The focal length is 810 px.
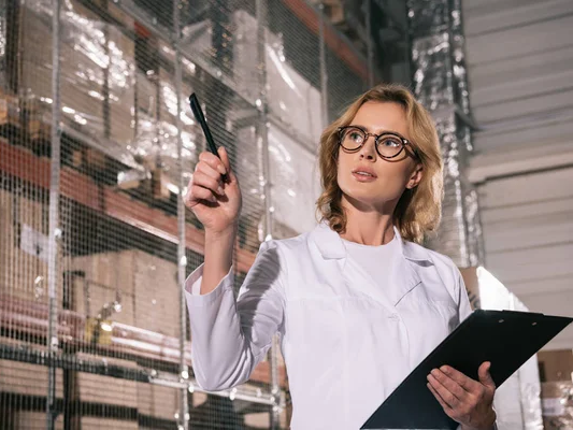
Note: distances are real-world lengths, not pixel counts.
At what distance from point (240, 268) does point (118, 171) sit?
1.06m

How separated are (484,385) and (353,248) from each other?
1.29ft

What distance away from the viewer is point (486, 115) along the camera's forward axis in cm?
759

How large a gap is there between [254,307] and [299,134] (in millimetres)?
4364

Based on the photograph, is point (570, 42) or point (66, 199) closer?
point (66, 199)

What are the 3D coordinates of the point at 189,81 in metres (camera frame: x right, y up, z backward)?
(-0.58, 0.80, -4.88)

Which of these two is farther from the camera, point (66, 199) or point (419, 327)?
point (66, 199)

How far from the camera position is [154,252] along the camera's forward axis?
4.45 m

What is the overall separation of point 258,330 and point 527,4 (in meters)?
6.74

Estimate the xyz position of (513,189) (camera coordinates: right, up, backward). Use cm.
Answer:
(204, 23, -731)

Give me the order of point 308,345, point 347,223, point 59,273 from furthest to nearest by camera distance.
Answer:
point 59,273, point 347,223, point 308,345

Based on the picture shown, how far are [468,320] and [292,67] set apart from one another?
478cm

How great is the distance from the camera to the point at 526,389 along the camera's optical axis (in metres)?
3.88

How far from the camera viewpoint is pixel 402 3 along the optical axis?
312 inches

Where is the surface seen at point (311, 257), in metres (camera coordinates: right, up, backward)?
(0.05, -0.09, -1.67)

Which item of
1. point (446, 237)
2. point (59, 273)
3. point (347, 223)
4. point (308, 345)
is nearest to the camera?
point (308, 345)

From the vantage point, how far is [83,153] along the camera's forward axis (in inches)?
159

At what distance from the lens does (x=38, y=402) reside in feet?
11.9

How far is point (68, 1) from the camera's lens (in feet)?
13.0

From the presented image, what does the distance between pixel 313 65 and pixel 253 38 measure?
38.3 inches

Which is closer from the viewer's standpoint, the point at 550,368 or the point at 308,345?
the point at 308,345

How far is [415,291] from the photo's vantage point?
5.55 feet

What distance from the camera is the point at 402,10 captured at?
790 centimetres
